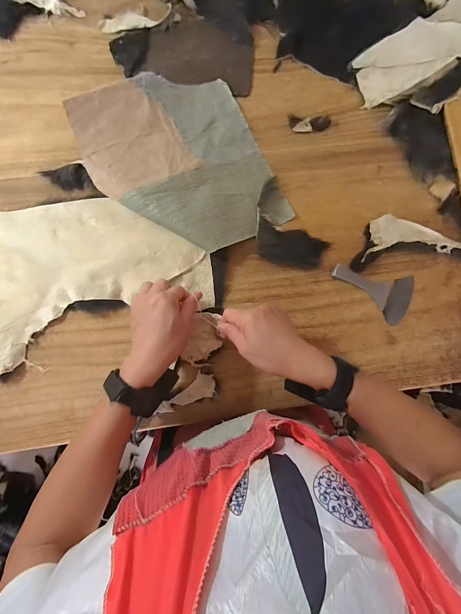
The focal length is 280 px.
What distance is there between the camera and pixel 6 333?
1.385 feet

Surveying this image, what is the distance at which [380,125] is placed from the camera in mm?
491

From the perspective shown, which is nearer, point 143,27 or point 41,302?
point 41,302

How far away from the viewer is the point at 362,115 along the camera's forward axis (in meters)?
0.490

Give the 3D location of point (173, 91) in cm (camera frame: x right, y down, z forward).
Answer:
(-9.3, -35.4, 45.8)

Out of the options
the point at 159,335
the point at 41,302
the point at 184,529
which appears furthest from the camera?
the point at 41,302

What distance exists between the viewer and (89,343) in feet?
1.436

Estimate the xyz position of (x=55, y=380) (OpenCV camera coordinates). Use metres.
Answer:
(-0.271, 0.115, 0.432)

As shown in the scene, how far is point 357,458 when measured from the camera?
0.977 feet

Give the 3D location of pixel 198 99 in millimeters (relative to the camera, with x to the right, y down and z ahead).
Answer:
(-53, -348, 468)

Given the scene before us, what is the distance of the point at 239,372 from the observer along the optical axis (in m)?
0.447

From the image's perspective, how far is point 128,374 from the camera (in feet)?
1.100

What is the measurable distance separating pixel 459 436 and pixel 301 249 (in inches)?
12.22

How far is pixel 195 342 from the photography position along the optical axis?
0.437m

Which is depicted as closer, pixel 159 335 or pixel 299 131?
pixel 159 335

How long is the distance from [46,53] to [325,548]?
76.6cm

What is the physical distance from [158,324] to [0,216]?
328 millimetres

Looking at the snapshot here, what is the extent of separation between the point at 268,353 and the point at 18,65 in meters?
0.625

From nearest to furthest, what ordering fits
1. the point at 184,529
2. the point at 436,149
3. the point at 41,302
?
1. the point at 184,529
2. the point at 41,302
3. the point at 436,149

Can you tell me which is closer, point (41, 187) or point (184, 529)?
point (184, 529)

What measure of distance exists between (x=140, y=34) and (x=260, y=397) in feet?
2.095

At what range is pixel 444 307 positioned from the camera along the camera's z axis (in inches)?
18.54

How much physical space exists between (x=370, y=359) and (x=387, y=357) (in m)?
0.025
